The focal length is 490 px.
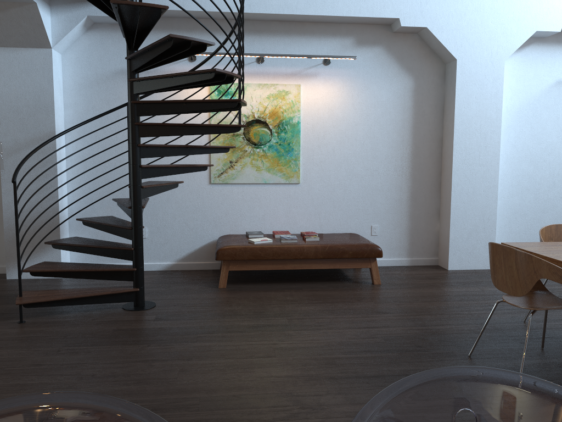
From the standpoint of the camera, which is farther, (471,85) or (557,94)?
(557,94)

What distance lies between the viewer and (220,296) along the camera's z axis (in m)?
4.84

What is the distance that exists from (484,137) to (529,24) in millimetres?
1426

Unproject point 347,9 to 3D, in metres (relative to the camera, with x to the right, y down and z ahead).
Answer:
(0.76, -2.31, 5.57)

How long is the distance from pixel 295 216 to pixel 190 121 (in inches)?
67.9

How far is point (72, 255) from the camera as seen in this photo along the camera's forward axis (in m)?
5.83

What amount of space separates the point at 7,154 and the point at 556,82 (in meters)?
6.68

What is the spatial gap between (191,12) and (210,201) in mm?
2165

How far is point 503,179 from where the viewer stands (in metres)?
6.31

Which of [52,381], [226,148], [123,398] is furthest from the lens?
[226,148]

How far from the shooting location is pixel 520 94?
6.21 m

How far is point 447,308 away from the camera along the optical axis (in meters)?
4.48

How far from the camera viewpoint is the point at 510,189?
6333mm

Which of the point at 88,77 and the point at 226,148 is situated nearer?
the point at 226,148

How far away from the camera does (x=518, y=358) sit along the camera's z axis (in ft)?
11.0

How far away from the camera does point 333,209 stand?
20.1 ft

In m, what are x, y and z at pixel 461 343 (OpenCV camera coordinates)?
(1.34, 0.99, 3.62)

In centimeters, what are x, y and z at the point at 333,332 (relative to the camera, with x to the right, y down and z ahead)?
(41, 96, 385)

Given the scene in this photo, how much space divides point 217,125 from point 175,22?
2.00 meters

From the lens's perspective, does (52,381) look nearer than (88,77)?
Yes

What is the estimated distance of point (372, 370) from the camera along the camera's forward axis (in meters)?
3.16

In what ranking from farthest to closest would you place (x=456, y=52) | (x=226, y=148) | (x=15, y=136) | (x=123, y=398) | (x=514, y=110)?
(x=514, y=110) → (x=456, y=52) → (x=15, y=136) → (x=226, y=148) → (x=123, y=398)

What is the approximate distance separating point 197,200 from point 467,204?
3.31 meters
